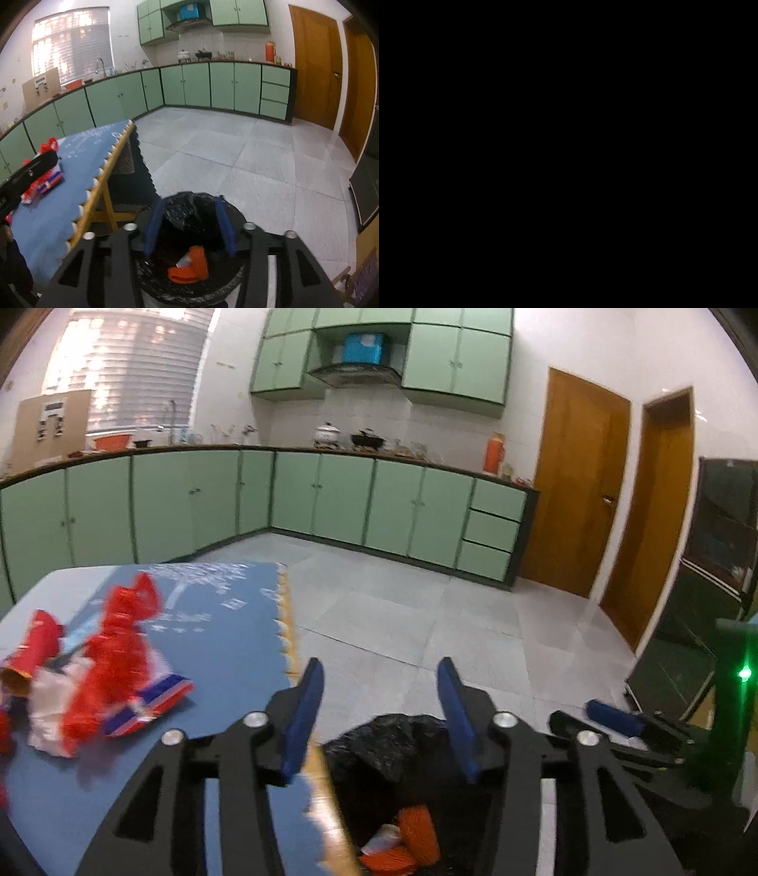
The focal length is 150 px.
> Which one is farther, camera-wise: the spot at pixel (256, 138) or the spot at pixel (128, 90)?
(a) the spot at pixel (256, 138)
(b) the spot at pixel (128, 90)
(b)
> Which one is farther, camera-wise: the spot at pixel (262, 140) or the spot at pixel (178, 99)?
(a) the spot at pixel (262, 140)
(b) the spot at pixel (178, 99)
(b)
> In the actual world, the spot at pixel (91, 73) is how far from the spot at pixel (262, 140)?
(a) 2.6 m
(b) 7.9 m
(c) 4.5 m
(a)
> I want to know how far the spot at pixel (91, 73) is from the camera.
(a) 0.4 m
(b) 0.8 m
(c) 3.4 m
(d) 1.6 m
(d)
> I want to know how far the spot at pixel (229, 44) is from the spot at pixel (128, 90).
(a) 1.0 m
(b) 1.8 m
(b)
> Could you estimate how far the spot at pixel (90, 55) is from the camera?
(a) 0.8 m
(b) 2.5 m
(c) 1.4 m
(c)
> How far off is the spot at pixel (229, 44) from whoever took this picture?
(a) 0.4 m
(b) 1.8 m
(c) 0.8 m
(b)
